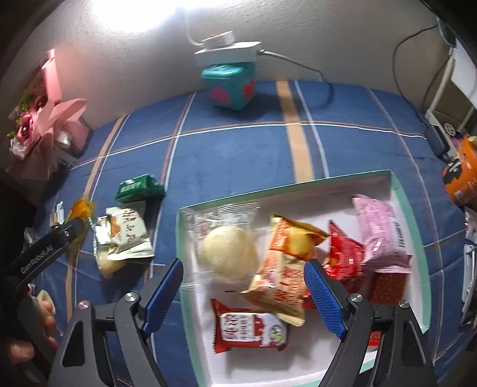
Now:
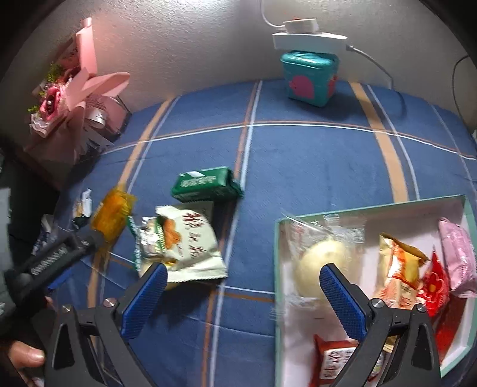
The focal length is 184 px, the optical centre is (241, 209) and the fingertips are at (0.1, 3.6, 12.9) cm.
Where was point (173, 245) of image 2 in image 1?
[115, 234]
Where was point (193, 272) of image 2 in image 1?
[129, 253]
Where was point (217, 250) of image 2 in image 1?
[147, 237]
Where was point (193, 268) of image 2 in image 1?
[130, 250]
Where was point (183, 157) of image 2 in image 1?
[128, 168]
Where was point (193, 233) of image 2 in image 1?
[128, 224]
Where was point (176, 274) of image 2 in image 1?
[117, 255]
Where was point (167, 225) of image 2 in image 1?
[111, 220]
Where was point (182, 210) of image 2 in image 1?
[122, 209]
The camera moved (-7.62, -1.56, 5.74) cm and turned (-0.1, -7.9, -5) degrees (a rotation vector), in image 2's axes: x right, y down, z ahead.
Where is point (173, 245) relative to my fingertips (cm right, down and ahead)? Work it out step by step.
In image 1: (115, 234)
Lens distortion: too large to triangulate
Depth: about 16.6 cm
Right of the camera: about -6.6 cm
Down from the camera: about 3.4 cm
Offset = (right, down, depth) - fingertips = (-6.6, 3.4, 16.6) - (0.1, 3.6, 12.9) = (-6.7, -0.2, 3.7) cm
Is that point where the fingertips would close? no
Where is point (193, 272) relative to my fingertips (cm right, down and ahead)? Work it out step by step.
In image 1: (129, 253)
Lens distortion: too large to triangulate
Depth: about 16.8 cm
Right of the camera: about -4.7 cm
Down from the camera: about 6.1 cm
Offset = (right, down, depth) - fingertips = (-4.7, 6.1, 16.8) - (0.1, 3.6, 12.9) = (-4.8, 2.5, 3.9) cm
Is that point where the fingertips would close? no
